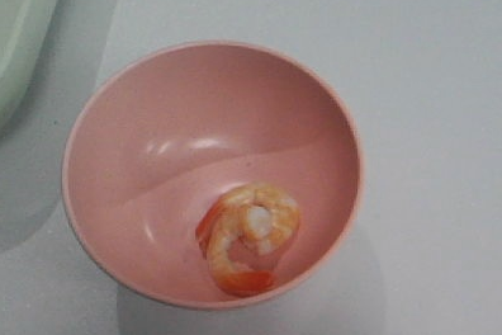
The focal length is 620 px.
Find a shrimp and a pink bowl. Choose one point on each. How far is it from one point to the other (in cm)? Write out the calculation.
Shrimp: at (257, 215), depth ≈ 30.6 cm
Pink bowl: at (199, 119), depth ≈ 33.0 cm
Gap across the image ≈ 6.0 cm
Depth gap = 33.0 - 30.6 = 2.4 cm
Distance = sqrt(gap across the image^2 + depth gap^2) = sqrt(6.0^2 + 2.4^2) = 6.5 cm
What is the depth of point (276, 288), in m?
0.261
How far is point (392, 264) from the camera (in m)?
0.332
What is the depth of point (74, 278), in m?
0.323
